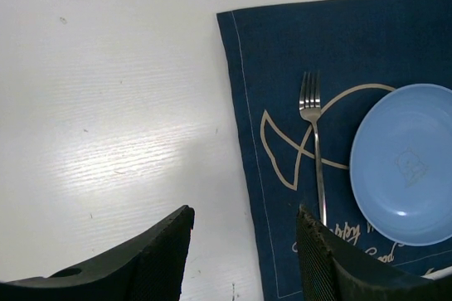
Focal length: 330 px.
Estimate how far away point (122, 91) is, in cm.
34.9
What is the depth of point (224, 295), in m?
0.385
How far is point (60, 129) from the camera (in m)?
0.339
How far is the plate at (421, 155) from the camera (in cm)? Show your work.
Real size ~ 20.0 cm
Edges: (420, 84), (420, 245)
Apparent size = 245 - 84 = 161 px
Depth = focal length * real size / apparent size = 330 * 20.0 / 161 = 41.0 cm
